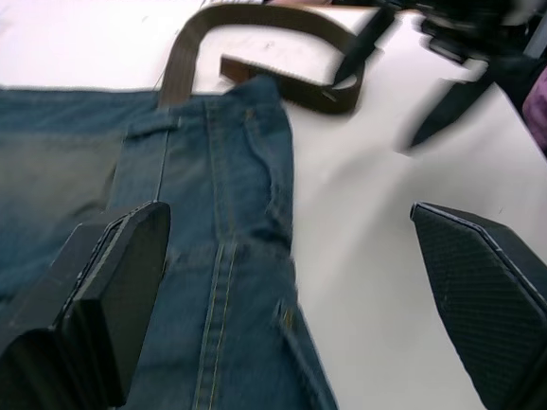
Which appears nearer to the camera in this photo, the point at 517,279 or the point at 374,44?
the point at 517,279

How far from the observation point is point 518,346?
6.3 cm

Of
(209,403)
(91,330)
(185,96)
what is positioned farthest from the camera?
(185,96)

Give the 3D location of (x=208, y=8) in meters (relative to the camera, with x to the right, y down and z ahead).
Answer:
(-0.085, -0.257, 0.481)

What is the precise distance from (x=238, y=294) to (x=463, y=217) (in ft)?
0.570

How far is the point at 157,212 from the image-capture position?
90 millimetres

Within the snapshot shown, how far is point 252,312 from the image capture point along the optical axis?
0.749 feet

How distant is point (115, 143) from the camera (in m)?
0.332

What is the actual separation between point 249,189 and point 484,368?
0.237 m

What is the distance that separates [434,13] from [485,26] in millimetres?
30

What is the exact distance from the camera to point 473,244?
75 mm

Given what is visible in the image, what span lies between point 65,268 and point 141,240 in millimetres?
17

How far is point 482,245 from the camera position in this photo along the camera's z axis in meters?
0.072

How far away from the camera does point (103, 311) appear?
6.0 cm

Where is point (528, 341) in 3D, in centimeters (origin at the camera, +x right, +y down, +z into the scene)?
(4.2, 2.2, 6.1)

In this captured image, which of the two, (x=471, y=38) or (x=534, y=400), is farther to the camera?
(x=471, y=38)

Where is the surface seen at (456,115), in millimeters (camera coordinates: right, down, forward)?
(115, -56, 232)

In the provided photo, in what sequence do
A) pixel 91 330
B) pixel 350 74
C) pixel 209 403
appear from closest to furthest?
pixel 91 330 → pixel 209 403 → pixel 350 74

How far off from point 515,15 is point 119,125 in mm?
315

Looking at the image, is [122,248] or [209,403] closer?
[122,248]

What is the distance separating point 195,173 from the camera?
0.309 metres

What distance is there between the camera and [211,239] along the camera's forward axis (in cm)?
26.6

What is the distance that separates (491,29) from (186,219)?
0.762 ft
